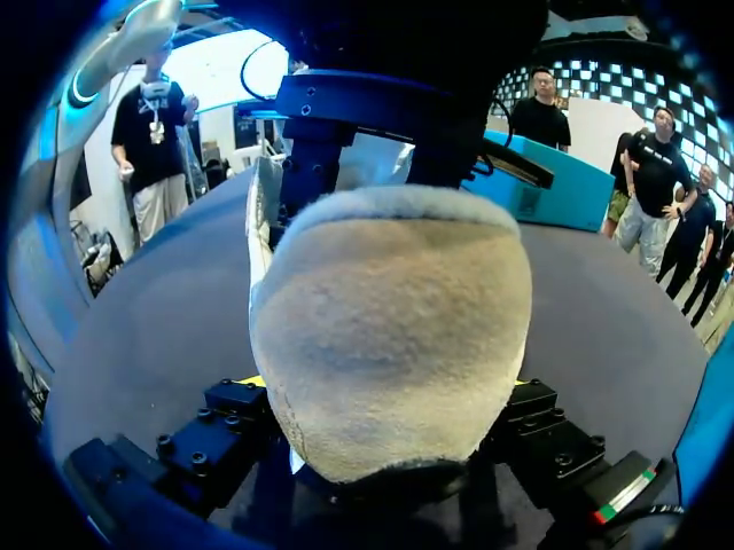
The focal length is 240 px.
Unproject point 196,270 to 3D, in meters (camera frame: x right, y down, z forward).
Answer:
(-0.208, -0.012, 0.212)

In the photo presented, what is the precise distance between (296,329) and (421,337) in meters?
0.027

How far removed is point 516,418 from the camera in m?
0.061

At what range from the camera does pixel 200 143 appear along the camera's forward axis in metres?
2.009

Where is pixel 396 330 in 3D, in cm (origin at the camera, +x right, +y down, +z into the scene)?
(0.3, 1.0, 4.8)

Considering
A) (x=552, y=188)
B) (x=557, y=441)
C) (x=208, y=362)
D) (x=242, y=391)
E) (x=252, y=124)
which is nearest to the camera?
(x=557, y=441)

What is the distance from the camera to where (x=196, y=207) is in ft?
1.291

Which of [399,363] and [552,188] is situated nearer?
[399,363]

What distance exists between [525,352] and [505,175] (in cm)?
30.8

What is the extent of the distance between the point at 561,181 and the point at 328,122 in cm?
41.9

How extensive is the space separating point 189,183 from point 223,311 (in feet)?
6.606

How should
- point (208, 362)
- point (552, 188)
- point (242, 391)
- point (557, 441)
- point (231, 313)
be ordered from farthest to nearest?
point (552, 188) > point (231, 313) > point (208, 362) > point (242, 391) > point (557, 441)

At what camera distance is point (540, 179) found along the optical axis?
0.242 feet

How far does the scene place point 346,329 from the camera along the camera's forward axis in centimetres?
4.9

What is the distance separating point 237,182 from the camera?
0.540 m

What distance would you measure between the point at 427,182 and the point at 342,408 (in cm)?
7.7

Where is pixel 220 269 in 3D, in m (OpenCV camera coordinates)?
(-0.171, -0.013, 0.215)

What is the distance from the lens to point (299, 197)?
9.3cm

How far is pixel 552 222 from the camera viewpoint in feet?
1.172

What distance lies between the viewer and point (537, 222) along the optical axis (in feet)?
1.178

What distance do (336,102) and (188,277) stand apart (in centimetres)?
24.4

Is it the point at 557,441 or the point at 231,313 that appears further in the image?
the point at 231,313

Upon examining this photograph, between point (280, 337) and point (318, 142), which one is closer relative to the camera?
point (280, 337)
